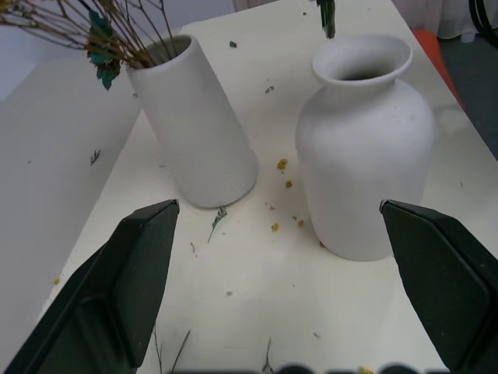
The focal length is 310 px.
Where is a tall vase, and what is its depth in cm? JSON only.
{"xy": [212, 160], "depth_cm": 25.0}
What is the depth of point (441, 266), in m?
0.071
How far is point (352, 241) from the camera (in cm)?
20.1
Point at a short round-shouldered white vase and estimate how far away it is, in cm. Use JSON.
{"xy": [367, 134], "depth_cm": 14.7}
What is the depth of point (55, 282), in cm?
27.8
